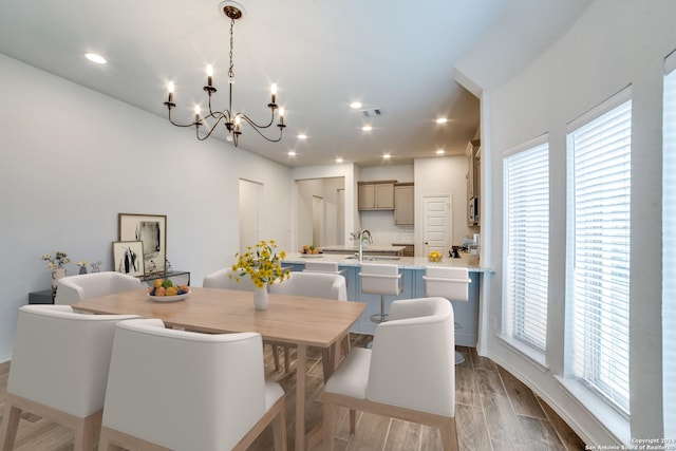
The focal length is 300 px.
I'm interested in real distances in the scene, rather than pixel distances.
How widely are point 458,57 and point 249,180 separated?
449 cm

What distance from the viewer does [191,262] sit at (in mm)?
4676

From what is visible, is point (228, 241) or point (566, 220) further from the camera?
point (228, 241)

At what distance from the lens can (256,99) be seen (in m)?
3.60

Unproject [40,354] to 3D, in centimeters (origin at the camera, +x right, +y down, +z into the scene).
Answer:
(-129, 56, 129)

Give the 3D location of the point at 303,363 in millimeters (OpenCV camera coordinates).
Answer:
(-172, 695, 1491)

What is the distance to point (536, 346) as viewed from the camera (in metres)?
2.48

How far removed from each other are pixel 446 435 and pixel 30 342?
186 cm

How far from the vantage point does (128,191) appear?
12.2 feet

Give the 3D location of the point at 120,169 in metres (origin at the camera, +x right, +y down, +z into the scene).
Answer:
(-2.66, -0.69, 3.64)

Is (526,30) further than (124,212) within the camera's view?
No

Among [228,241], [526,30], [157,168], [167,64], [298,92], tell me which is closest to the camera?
[526,30]

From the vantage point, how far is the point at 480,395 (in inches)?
90.4

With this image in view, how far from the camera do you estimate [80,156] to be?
325 centimetres

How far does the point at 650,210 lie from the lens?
4.38 feet

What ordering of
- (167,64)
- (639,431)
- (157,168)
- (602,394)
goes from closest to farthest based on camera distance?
1. (639,431)
2. (602,394)
3. (167,64)
4. (157,168)

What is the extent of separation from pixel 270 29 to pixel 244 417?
253 centimetres

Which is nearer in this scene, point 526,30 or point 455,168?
point 526,30

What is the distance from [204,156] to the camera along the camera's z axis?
16.1 feet

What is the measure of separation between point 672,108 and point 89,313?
3.18 m

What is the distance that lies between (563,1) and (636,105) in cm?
94

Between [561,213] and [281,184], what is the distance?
19.8 ft

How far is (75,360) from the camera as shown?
124 cm
